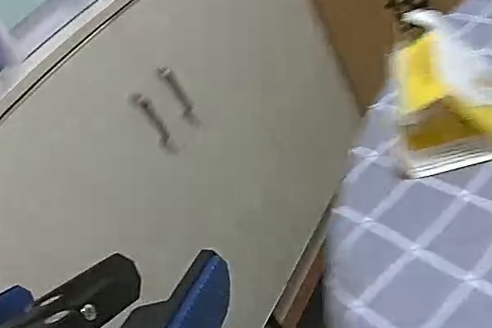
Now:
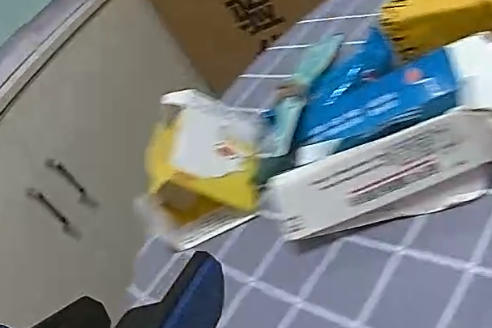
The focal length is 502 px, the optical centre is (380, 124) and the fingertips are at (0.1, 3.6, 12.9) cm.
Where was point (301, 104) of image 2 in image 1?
out of view
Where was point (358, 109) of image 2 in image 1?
out of view
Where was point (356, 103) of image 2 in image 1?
out of view
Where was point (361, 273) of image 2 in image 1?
out of view
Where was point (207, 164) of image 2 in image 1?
[471, 90]
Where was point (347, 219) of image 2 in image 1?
out of view
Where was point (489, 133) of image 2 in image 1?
out of view
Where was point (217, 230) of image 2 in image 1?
[463, 161]
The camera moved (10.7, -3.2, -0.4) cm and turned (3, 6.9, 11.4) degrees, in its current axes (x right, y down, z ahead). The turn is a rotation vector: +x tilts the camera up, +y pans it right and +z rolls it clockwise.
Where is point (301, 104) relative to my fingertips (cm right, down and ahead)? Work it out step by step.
In image 1: out of view, so can't triangulate
Estimated depth ≈ 29.9 cm
Right of the camera = (x - centre x) * depth / focal length = (301 - 380) * 29.9 / 502 = -4.7 cm
Down from the camera = (y - centre y) * depth / focal length = (104 - 124) * 29.9 / 502 = -1.2 cm
Offset = (right, down, depth) - fingertips = (-4.7, -1.2, 29.9) - (0.1, 3.6, 12.9) = (-4.8, -4.8, 17.0) cm
Would closing now pinch that exact spot? no
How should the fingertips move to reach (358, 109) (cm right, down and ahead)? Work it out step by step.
In image 1: out of view, so can't triangulate
Estimated depth ≈ 26.8 cm
Right of the camera = (x - centre x) * depth / focal length = (358 - 380) * 26.8 / 502 = -1.2 cm
Down from the camera = (y - centre y) * depth / focal length = (109 - 124) * 26.8 / 502 = -0.8 cm
Offset = (right, down, depth) - fingertips = (-1.2, -0.8, 26.8) - (0.1, 3.6, 12.9) = (-1.3, -4.4, 13.9) cm
Would closing now pinch that exact spot? no
